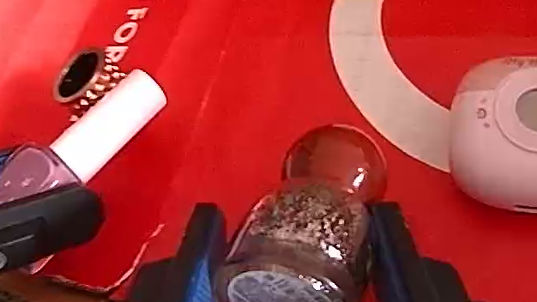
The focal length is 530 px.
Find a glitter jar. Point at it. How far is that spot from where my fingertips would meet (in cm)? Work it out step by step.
Where the fingertips would meet: at (298, 229), depth ≈ 12.9 cm
Glitter jar: at (294, 273), depth ≈ 9.2 cm
Forward = object depth - fingertip depth = 9.2 - 12.9 = -3.7 cm
Right of the fingertips ≈ -0.1 cm
Down from the fingertips ≈ -0.2 cm
Total distance = √(forward² + right² + down²) = √((-3.7)² + (-0.1)² + (-0.2)²) = 3.7 cm
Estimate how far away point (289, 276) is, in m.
0.092
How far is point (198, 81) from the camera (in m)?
0.206
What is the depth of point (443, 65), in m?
0.178
